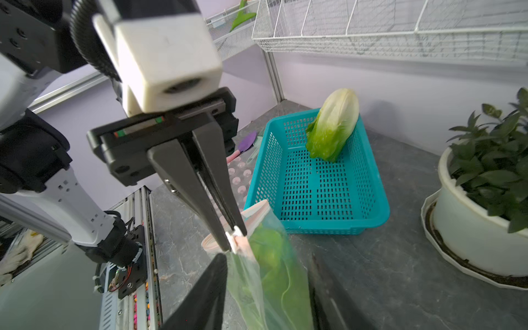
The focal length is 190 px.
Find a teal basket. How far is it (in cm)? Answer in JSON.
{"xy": [325, 197], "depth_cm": 46.9}
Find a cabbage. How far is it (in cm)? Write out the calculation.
Location: (329, 132)
Edges: (317, 115), (350, 134)
Size in the image = √((350 − 317)² + (134 − 115)²) = 38 px
True size ≈ 9.4 cm
Depth = focal length × true size / size in the image = 190 × 9.4 / 38 = 47.0 cm
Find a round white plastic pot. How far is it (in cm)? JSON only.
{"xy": [475, 235], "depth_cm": 24.8}
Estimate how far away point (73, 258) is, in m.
0.620
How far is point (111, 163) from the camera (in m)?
0.106
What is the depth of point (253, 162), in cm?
64.9
